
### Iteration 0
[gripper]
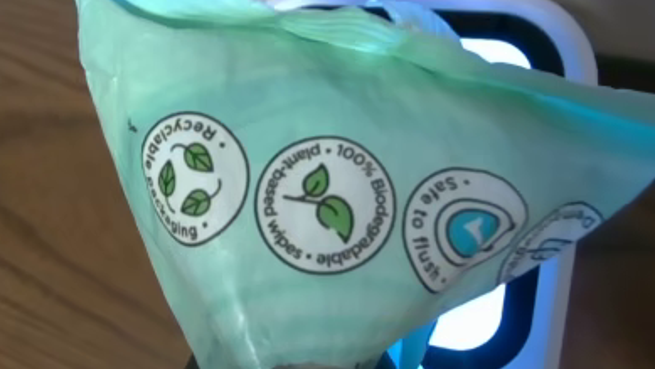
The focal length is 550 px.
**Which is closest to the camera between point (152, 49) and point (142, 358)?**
point (152, 49)


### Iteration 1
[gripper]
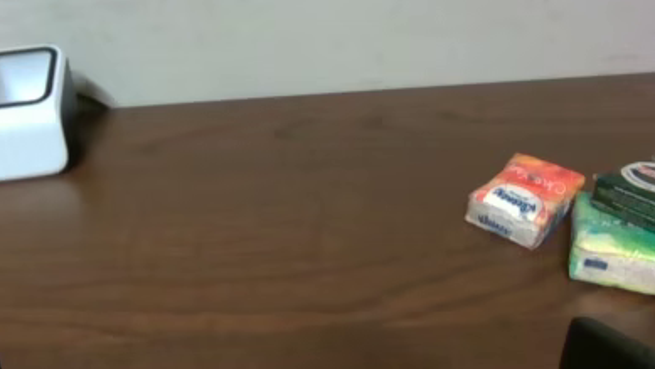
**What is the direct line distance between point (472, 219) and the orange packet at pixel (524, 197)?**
39 millimeters

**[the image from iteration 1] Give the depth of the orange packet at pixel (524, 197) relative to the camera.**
379 millimeters

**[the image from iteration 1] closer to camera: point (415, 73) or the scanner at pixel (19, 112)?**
the scanner at pixel (19, 112)

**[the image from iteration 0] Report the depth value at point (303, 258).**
73 millimeters

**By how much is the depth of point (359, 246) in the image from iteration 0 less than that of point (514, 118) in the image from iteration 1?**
472 millimeters

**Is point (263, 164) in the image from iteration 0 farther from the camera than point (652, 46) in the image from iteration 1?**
no

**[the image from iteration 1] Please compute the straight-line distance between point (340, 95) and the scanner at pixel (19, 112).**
322 millimeters

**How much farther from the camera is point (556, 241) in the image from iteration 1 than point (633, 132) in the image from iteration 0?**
300 millimeters

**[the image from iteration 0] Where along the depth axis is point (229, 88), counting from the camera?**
77 millimeters

